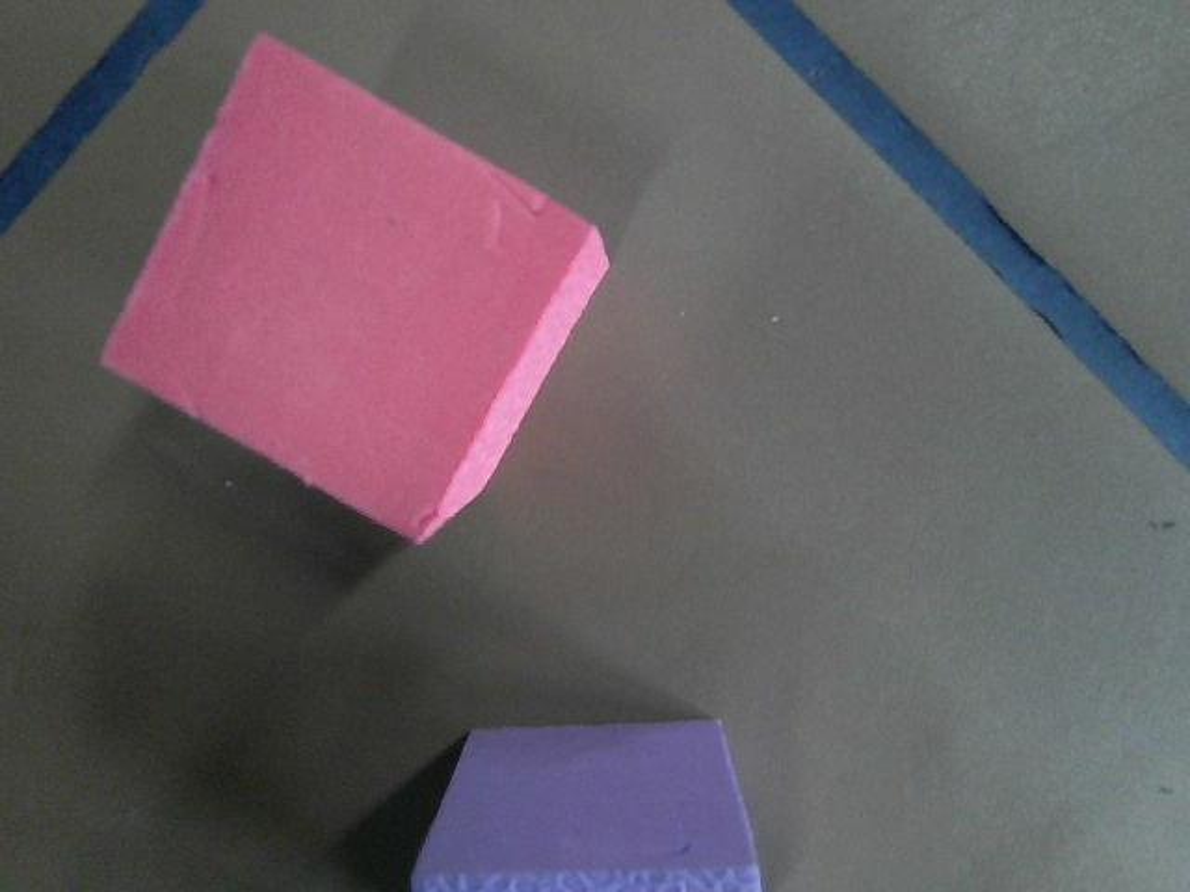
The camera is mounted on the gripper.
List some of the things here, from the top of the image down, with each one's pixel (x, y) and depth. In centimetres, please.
1. pink foam block: [354, 296], 13.8 cm
2. purple foam block: [608, 807], 16.9 cm

